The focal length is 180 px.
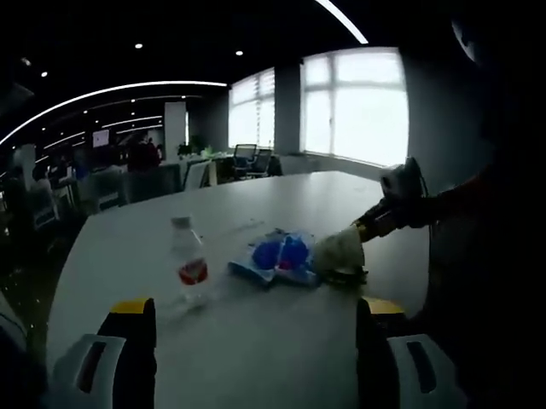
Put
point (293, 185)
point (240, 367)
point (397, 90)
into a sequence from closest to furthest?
1. point (240, 367)
2. point (293, 185)
3. point (397, 90)

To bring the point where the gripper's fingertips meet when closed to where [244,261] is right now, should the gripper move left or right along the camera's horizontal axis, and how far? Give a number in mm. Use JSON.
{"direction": "left", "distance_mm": 51}

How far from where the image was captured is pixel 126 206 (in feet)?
2.528

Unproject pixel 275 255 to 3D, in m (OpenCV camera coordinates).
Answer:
(0.019, 0.097, 0.411)

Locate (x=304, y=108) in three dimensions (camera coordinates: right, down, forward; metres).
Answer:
(0.594, -1.668, 2.484)

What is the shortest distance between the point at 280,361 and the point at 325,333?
88 mm

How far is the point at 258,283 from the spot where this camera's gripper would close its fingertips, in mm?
249

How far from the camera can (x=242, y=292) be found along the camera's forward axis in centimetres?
32.9

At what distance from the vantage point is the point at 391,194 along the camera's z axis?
0.267m

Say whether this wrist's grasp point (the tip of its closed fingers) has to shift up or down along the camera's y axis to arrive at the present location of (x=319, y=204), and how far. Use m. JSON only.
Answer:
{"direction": "up", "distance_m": 0.089}

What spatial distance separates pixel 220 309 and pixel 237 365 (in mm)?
117

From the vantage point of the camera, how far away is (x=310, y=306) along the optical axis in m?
0.293

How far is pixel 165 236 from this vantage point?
50.9 cm

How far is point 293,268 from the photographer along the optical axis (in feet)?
1.214

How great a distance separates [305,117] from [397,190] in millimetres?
2763

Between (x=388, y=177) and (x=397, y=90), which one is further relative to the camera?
(x=397, y=90)

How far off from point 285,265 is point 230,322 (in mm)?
171

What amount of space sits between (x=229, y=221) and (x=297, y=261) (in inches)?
11.73

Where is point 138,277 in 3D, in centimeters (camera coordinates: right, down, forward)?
(-31.6, 15.7, 33.9)

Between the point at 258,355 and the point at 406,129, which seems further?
the point at 406,129

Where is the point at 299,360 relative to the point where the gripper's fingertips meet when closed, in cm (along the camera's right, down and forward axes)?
(5.0, 16.5, 7.3)

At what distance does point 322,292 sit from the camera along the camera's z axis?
0.320 metres

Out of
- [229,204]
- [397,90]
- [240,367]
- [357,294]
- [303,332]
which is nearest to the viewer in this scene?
[240,367]

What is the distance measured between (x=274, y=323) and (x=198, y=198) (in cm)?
68.8

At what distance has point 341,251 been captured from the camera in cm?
31.4

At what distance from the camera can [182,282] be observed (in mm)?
279

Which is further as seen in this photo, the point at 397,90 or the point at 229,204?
the point at 397,90
